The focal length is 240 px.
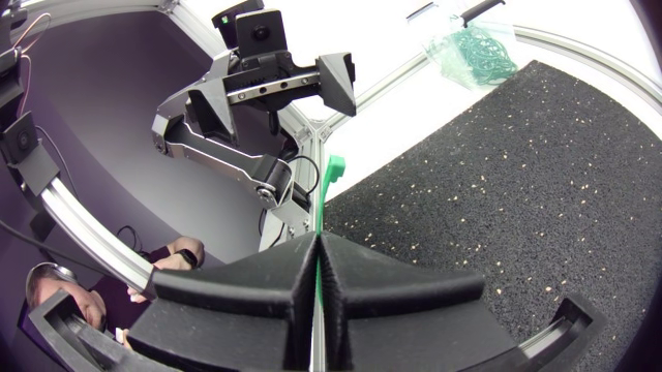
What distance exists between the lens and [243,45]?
189 mm

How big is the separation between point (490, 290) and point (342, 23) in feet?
2.483

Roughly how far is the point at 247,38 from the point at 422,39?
442 mm

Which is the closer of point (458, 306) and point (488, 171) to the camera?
point (458, 306)

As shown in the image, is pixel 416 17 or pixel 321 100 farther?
pixel 321 100

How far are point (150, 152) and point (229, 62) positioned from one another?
1.498 m

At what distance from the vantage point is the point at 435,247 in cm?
26.7

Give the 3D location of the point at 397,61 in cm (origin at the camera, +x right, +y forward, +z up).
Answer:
(25.4, 68.9, 37.6)

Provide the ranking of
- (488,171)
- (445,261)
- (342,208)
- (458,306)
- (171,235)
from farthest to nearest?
1. (171,235)
2. (342,208)
3. (488,171)
4. (445,261)
5. (458,306)

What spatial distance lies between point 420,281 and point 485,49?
18.98 inches

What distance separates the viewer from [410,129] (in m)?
0.490

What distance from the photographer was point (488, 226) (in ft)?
0.746

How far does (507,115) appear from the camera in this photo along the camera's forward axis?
0.974 feet

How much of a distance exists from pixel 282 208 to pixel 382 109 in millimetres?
411

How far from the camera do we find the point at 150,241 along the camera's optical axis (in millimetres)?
1029

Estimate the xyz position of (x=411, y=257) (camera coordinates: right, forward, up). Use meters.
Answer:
(0.119, 0.283, -0.111)

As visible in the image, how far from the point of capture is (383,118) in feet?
2.007

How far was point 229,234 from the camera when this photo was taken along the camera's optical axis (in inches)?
61.10

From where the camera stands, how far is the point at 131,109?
128.2 cm

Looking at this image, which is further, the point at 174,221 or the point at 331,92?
the point at 174,221

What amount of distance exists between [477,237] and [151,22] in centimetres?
326.4

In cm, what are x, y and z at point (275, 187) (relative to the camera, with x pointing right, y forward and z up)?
(-8.5, 43.1, -2.4)

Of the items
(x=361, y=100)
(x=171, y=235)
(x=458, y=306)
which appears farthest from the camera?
(x=171, y=235)
